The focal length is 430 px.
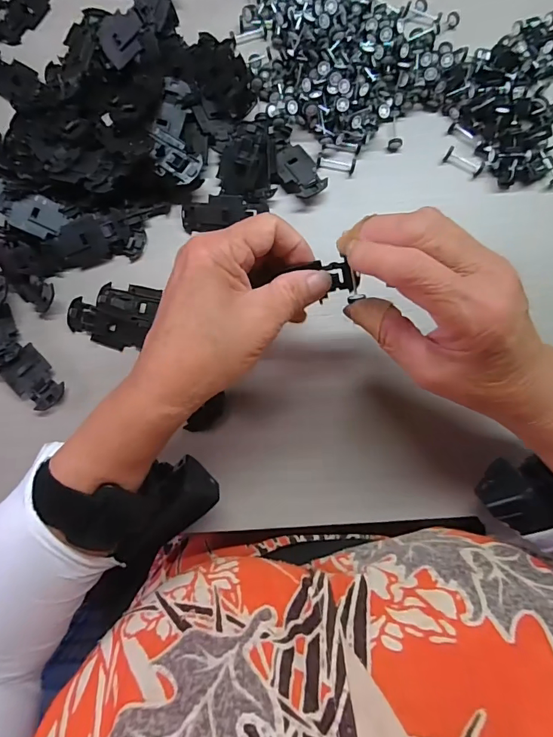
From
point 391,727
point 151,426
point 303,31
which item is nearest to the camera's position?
point 391,727

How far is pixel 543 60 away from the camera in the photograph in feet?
1.05

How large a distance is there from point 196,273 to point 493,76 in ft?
0.97

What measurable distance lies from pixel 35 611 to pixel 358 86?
390 mm

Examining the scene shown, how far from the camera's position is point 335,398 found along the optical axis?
1.077ft

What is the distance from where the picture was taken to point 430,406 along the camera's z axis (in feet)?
1.04

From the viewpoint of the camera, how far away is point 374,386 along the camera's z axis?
0.32 m

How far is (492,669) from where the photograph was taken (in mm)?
192

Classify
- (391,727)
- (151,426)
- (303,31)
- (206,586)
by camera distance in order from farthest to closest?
(303,31), (206,586), (151,426), (391,727)

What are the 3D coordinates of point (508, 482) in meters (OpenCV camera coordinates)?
(0.144, 0.068, 0.281)

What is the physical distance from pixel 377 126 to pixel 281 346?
189mm

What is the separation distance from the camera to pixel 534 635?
203 millimetres

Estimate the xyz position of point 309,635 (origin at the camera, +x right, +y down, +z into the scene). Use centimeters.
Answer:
(1.5, 12.1, 21.3)

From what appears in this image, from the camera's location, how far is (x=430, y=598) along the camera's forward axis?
0.22m

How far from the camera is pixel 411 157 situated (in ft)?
1.09

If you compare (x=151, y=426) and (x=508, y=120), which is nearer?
(x=151, y=426)

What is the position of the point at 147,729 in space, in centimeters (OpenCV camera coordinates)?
(-5.3, 14.4, 19.0)

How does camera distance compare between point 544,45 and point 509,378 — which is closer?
point 509,378

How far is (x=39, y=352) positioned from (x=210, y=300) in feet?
0.58

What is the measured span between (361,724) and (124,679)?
108 mm

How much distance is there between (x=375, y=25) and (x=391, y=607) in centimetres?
37.9

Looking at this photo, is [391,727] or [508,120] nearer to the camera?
[391,727]

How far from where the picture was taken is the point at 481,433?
0.30 meters
